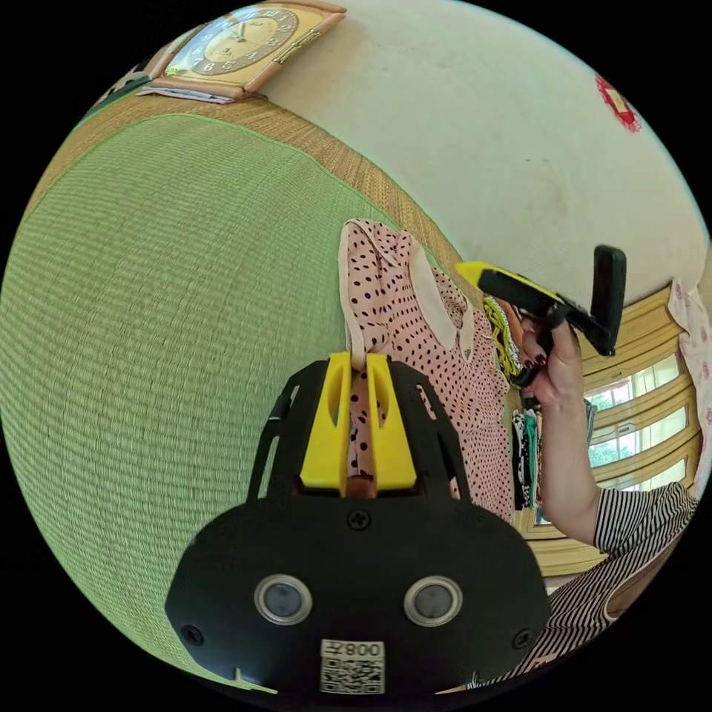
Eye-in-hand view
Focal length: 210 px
What is the depth value of the point at (512, 323) in centimetres? Leave out the unit.
Answer:
70.6
Give the 3D distance separating the point at (293, 478) and the point at (469, 449). Report lengths in centimetres. Leave out the unit.
Answer:
36.0
how far away is the point at (378, 182) from the camera in this shot
Report lengths in centimetres. Leave out the unit.
Answer:
41.2
What is the distance between the camera and the point at (244, 343) in centimetres? Leave out the unit.
Answer:
14.6
What depth does the camera see the point at (293, 478) at in centimetres? Leave out the unit.
Answer:
6.1
What's the straight distance from the point at (244, 343) over to the point at (378, 182) in centimetres? Leave out the unit.
Answer:
53.8
